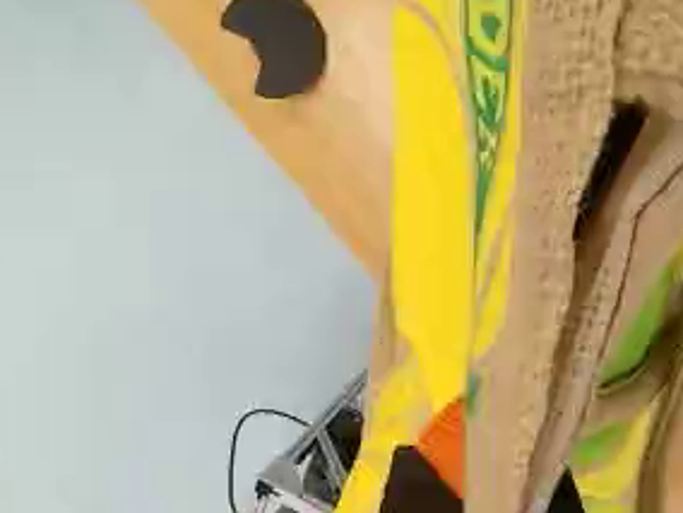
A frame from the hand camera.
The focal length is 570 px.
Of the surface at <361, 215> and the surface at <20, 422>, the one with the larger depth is the surface at <20, 422>.
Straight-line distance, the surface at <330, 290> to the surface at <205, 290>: 31 centimetres.
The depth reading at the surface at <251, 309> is 143 centimetres.
